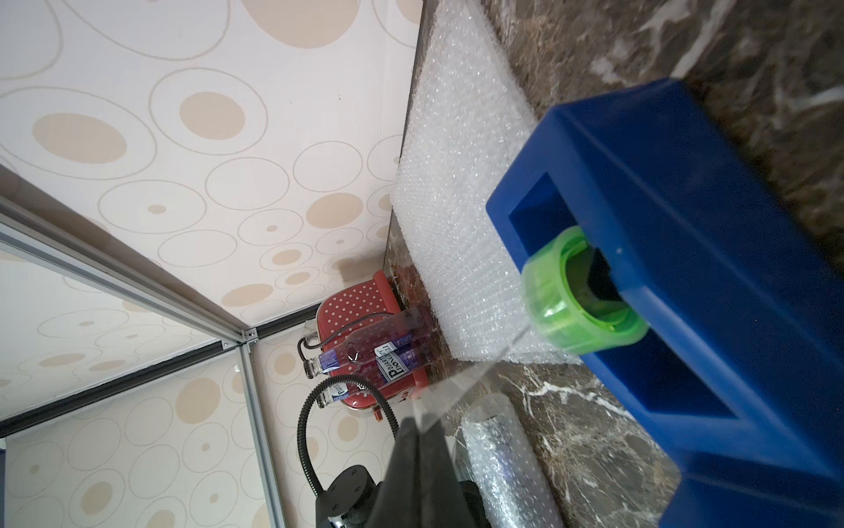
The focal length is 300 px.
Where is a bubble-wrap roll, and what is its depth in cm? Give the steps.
Location: (511, 481)
Edge pixels: (475, 481), (535, 457)
Apparent span = sqrt((535 - 475)^2 + (481 - 457)^2) = 65 px
Actual span ≈ 6.5 cm
Distance from the camera = focal length * actual span / apparent span = 300 * 6.5 / 65 = 30.0 cm
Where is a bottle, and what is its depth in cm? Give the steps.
Location: (379, 338)
Edge pixels: (360, 328), (374, 359)
Apparent span = sqrt((374 - 360)^2 + (359 - 328)^2) = 34 px
Actual span ≈ 5.2 cm
Distance from the camera = focal length * actual span / apparent span = 300 * 5.2 / 34 = 45.9 cm
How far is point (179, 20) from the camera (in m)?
0.24
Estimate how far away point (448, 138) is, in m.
0.28
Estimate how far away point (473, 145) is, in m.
0.24
